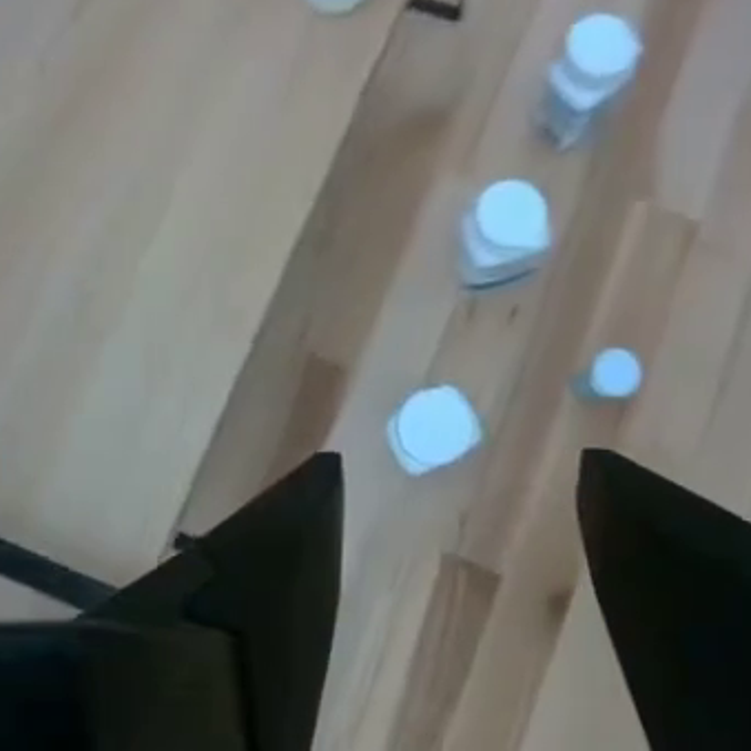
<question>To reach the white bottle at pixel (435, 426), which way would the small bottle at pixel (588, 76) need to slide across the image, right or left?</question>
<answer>left</answer>
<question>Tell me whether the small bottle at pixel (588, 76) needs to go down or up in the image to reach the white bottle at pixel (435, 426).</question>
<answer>down</answer>
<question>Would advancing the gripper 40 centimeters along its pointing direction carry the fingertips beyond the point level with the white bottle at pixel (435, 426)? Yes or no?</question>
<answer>yes</answer>
